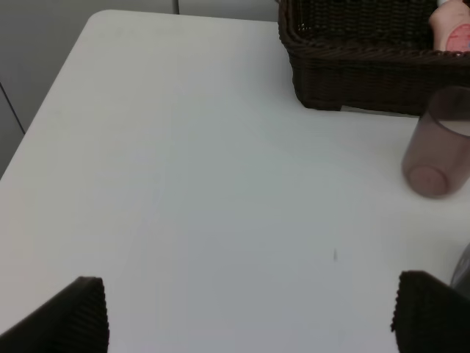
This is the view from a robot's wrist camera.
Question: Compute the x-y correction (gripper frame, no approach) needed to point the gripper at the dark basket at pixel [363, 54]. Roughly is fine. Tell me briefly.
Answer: Shift it 123 millimetres to the right and 15 millimetres up.

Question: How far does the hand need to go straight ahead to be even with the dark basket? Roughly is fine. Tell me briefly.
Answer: About 358 millimetres along the axis.

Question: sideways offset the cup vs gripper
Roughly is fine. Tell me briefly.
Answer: That's 182 millimetres to the right.

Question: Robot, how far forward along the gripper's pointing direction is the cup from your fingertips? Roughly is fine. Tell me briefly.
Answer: 288 millimetres in the pointing direction.

